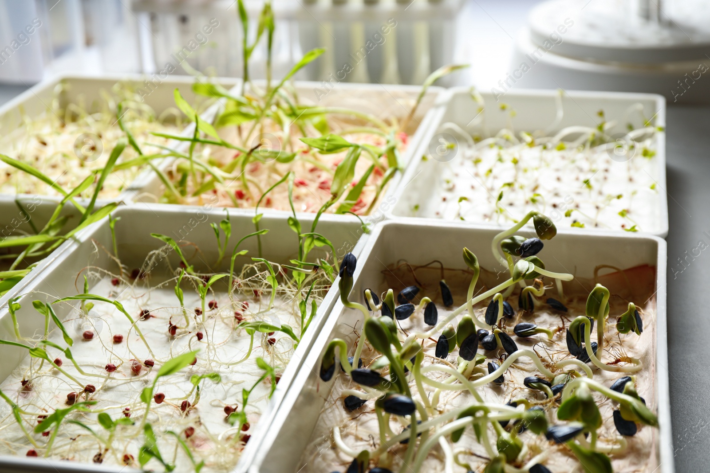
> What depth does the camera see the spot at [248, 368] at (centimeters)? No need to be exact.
33 cm
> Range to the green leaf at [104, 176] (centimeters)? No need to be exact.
37 cm
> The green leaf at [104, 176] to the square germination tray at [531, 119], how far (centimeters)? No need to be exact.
20 cm
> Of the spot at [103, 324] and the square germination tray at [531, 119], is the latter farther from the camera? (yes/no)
yes
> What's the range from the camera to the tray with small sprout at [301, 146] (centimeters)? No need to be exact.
46 cm
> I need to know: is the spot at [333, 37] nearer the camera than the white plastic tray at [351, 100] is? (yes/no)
no
